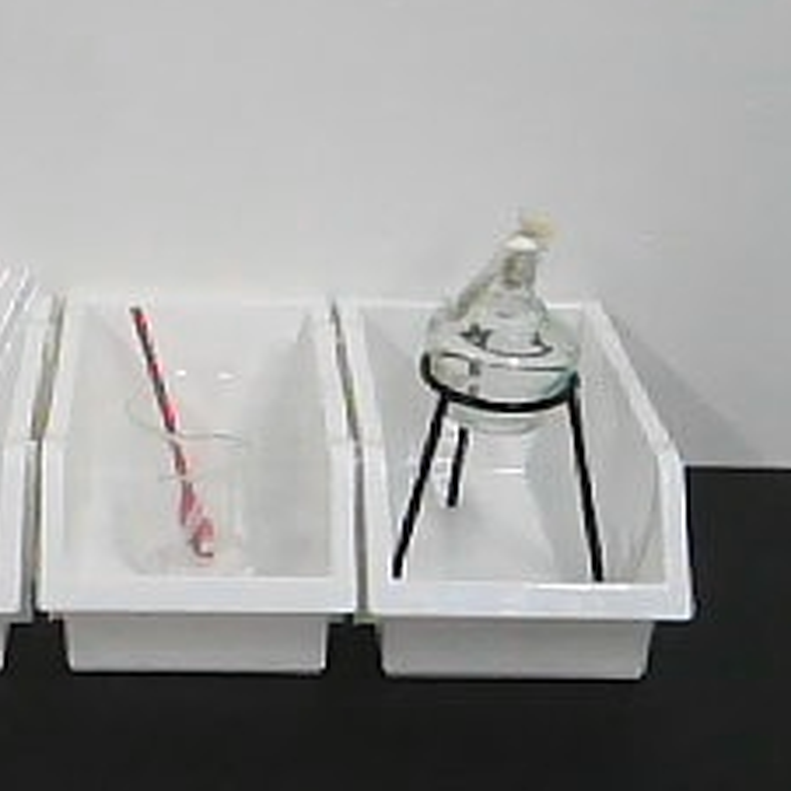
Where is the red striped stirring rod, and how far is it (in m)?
(201, 530), 0.960 m
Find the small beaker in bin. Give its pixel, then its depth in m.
(215, 460), 1.001 m
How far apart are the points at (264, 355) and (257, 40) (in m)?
0.185
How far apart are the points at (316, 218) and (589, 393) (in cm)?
18.2
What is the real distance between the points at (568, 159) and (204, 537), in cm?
29.6
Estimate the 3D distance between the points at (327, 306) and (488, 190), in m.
0.113
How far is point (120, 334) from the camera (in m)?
1.005
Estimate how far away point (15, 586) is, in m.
0.830
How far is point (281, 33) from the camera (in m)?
0.944
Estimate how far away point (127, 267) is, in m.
1.008
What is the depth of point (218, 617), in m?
0.840
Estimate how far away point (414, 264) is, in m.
0.997
